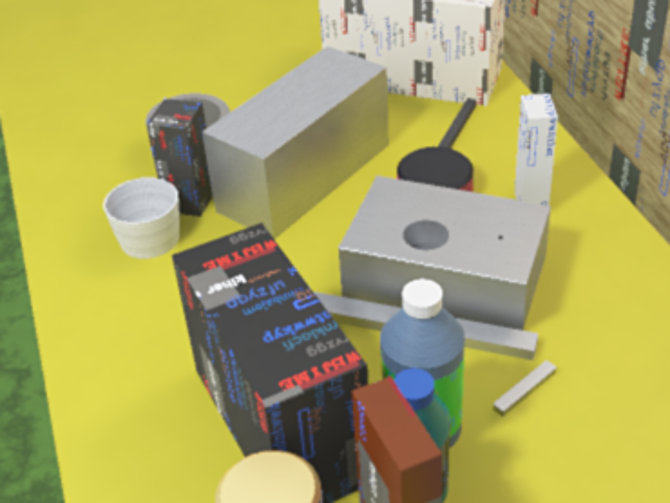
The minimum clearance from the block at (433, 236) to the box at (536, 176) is 5 centimeters.
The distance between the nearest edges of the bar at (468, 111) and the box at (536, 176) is 10 centimeters.
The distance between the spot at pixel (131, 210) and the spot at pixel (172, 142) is 10 centimeters.
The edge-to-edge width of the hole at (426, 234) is 5 centimeters.
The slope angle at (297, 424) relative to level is 90 degrees.
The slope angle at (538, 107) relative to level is 1 degree.
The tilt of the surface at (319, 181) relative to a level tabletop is 90 degrees.
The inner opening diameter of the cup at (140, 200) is 7 centimeters.
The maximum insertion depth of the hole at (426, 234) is 3 centimeters.
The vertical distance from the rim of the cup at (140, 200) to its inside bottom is 5 centimeters.
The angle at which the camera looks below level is 41 degrees.
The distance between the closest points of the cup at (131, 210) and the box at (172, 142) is 1 centimeter.
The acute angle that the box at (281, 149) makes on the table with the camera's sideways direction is 52 degrees.
